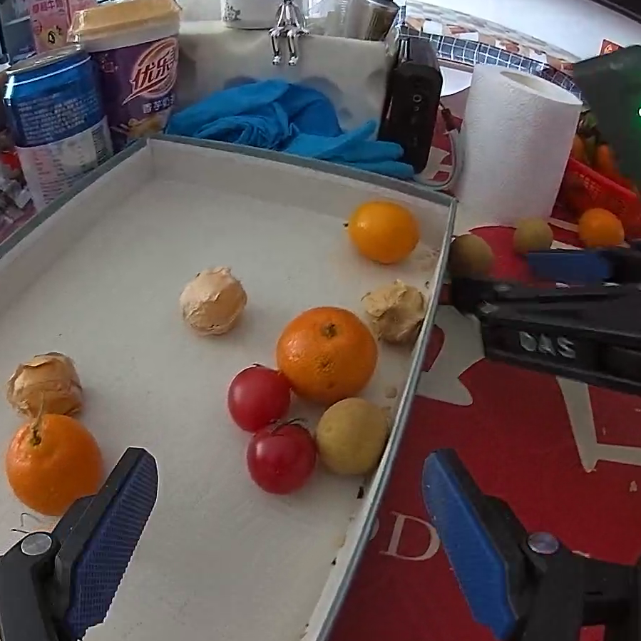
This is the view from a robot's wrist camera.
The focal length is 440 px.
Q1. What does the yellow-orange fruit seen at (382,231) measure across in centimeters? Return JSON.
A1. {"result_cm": 3.8}

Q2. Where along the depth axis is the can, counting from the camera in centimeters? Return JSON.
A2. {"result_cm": 20.5}

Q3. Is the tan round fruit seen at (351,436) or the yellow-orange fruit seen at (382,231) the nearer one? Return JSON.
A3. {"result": "tan round fruit"}

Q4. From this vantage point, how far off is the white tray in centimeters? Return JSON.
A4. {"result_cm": 24.1}

